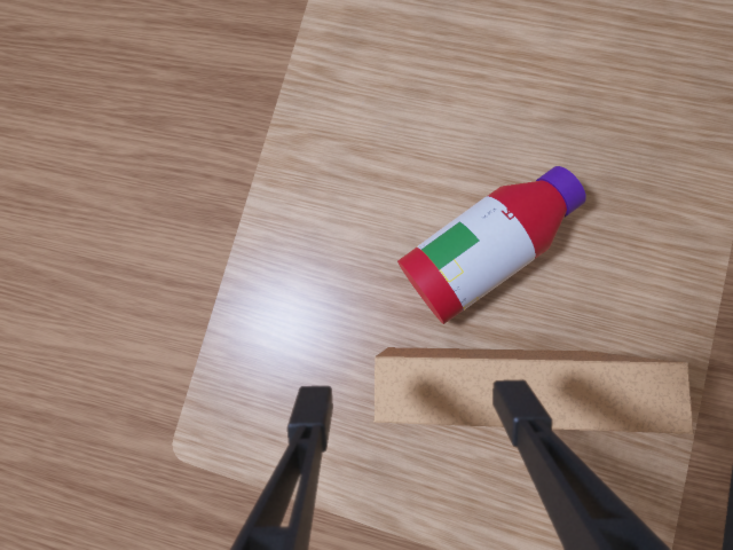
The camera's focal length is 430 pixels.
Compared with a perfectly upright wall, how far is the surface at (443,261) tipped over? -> ~78 deg.
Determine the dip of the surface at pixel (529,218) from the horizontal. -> ~9 deg.
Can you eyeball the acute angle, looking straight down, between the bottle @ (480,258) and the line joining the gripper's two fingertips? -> ~34 deg.
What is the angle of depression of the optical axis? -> ~81 deg.
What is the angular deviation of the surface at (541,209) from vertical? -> ~63 deg.
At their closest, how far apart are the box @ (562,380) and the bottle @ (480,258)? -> ~0.016 metres.
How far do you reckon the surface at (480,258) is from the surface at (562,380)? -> ~0.088 metres.
